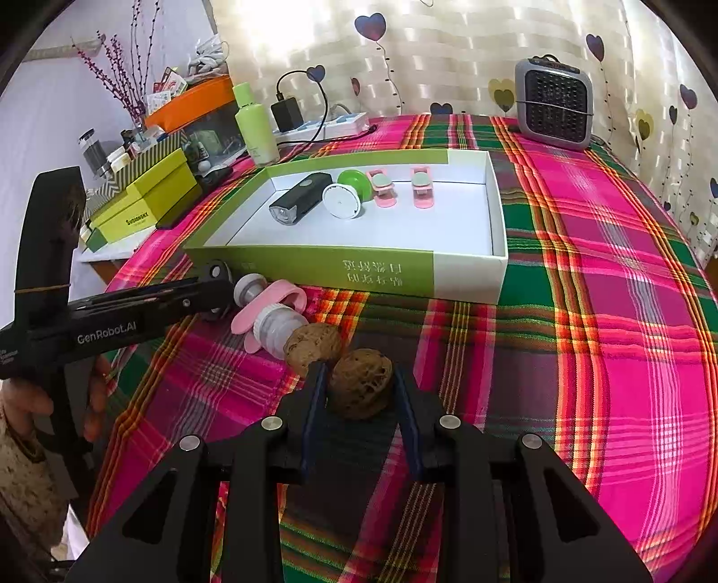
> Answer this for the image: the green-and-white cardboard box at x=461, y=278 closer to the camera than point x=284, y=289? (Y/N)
Y.
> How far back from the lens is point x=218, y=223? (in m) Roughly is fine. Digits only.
0.23
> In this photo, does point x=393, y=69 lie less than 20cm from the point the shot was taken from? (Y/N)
N.
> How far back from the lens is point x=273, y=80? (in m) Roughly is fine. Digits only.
0.48
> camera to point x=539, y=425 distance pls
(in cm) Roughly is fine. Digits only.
9
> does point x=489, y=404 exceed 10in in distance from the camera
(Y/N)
N.
